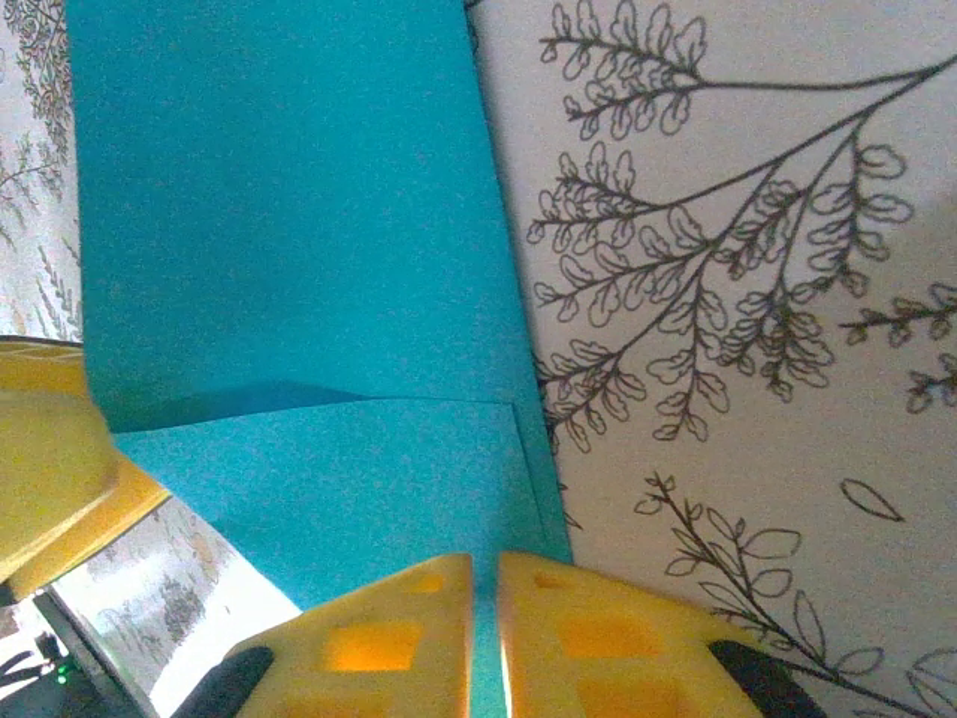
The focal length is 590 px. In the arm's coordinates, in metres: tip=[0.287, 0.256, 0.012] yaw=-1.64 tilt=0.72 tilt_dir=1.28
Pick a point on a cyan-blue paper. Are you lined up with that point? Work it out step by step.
Cyan-blue paper: pixel (296, 255)
Spot straight below the gripper: (497, 575)
Offset right in the image ≈ -0.035 m
Offset up in the image ≈ 0.050 m
Image right, in the arm's axes = (cos(yaw), sin(yaw)) = (cos(-1.64), sin(-1.64)) = (-0.069, -0.998)
Image up, in the arm's axes = (-sin(yaw), cos(yaw)) = (0.998, -0.069)
Move = offset right × image right + offset up × image up = -0.035 × (-0.069, -0.998) + 0.050 × (0.998, -0.069) = (0.052, 0.031) m
New position = tip + move = (0.287, 0.256) + (0.052, 0.031) = (0.339, 0.287) m
Length of the move = √(0.052² + 0.031²) = 0.061 m
Lined up (within 0.02 m)? 0.061 ≥ 0.02, so no
